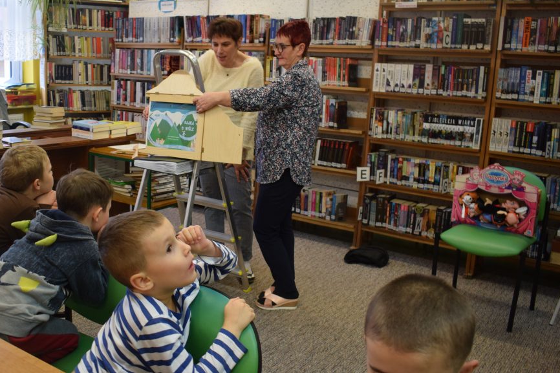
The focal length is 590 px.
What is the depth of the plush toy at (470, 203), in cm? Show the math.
Opposite edges: (470, 191), (470, 218)
Physical span: about 15.7 cm
Span in the image = 218 - 191 = 27 px
Distance = focal length * physical span / span in the image = 590 * 15.7 / 27 = 343.1 cm
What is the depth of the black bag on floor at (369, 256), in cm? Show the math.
Opposite edges: (345, 253), (389, 259)
Physical span: about 31.1 cm
Span in the image = sqrt((389 - 345)^2 + (259 - 253)^2) = 44 px
Distance = focal length * physical span / span in the image = 590 * 31.1 / 44 = 417.0 cm
